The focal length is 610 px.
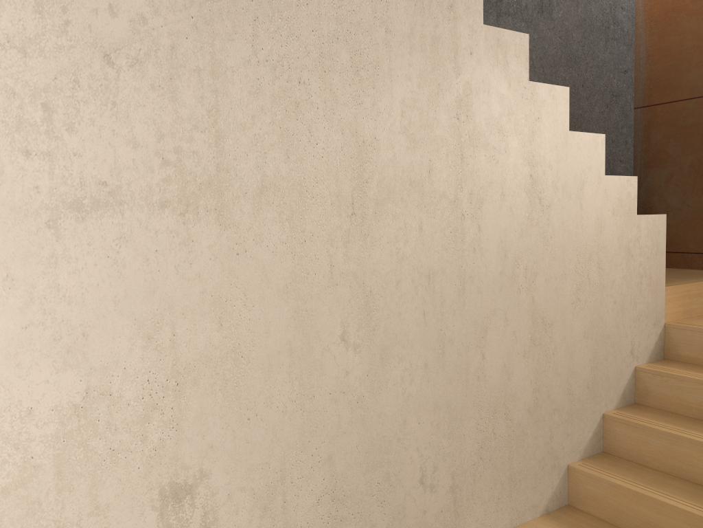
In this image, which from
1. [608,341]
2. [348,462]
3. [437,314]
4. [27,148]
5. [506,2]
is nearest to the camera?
[27,148]

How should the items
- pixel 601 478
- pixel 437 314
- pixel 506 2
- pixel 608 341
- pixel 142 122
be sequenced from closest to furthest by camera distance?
pixel 142 122 < pixel 437 314 < pixel 601 478 < pixel 608 341 < pixel 506 2

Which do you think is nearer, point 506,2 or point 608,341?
point 608,341

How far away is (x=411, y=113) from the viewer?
6.87 ft

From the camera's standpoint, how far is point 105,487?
1597mm

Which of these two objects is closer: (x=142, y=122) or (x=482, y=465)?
(x=142, y=122)

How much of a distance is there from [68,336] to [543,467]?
1968 millimetres

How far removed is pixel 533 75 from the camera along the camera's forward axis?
3.59 meters

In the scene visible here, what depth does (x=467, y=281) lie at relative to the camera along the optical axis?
2.28m

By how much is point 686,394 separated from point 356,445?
1.62 metres

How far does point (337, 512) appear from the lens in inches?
79.0

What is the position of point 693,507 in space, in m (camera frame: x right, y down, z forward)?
(1.27, 0.90, 2.26)

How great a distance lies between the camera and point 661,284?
9.85 feet

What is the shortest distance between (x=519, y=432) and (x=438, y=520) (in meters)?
0.50

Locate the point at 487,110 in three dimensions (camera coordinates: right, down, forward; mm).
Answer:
(510, -577, 2290)

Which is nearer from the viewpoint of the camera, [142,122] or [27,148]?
[27,148]

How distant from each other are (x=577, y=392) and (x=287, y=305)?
151cm

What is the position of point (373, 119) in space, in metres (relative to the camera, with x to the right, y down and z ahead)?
(0.07, -0.47, 2.01)

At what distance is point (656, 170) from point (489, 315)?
94.7 inches

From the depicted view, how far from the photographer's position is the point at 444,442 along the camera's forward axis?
2255mm

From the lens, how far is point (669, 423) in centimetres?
263

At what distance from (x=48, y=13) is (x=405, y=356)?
4.80 ft

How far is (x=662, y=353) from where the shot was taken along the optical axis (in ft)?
9.97
